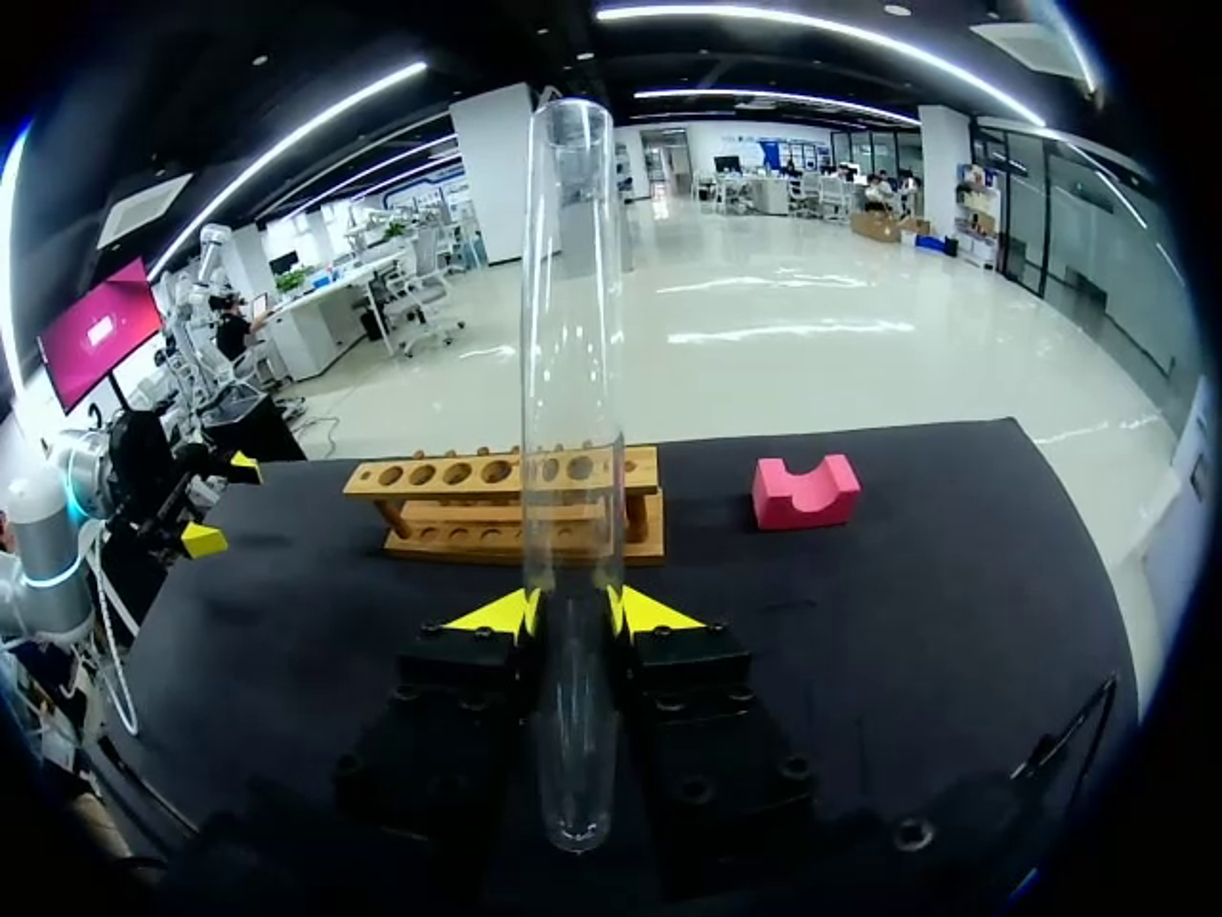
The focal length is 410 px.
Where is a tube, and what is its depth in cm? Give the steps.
Pixel: (569, 262)
Edge pixels: (524, 475), (623, 475)
Apparent size = 623 - 524 = 99 px
True size ≈ 2.4 cm
Distance from the camera = focal length · true size / apparent size = 410 · 2.4 / 99 = 9.9 cm
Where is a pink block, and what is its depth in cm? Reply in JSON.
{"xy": [816, 497], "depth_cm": 27.4}
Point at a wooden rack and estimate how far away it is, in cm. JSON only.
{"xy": [468, 516], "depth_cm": 33.1}
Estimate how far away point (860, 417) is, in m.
1.565
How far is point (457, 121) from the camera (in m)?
3.430
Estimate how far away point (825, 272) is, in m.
3.001
